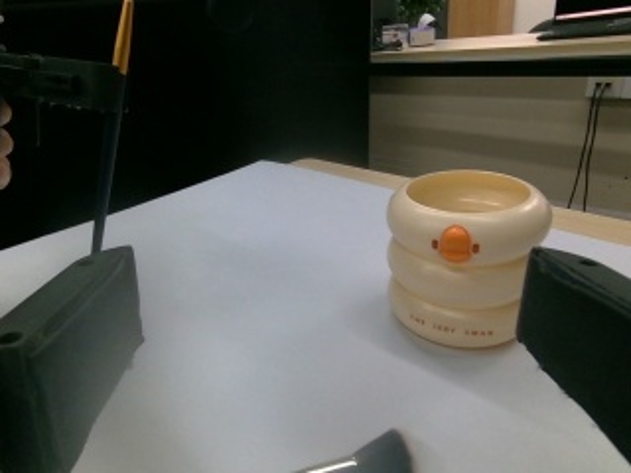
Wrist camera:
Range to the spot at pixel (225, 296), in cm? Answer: 37.9
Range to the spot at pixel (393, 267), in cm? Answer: 30.6
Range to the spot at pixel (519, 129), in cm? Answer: 149.7
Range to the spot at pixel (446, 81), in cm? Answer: 160.8
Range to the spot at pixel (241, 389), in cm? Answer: 28.0
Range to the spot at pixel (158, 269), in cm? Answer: 43.5
